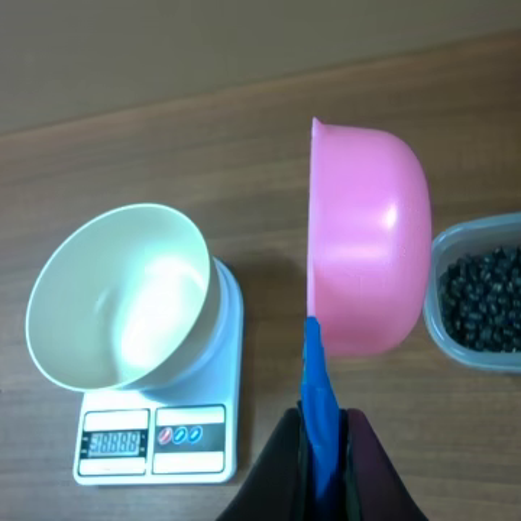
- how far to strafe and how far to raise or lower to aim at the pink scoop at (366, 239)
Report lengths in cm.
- Right 1.0 cm, up 2.9 cm
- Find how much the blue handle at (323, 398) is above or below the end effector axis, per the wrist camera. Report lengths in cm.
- Up 1.5 cm
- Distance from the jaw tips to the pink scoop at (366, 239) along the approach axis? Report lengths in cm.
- Around 3.1 cm
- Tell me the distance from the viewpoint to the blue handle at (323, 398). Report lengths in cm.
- Around 8.2 cm
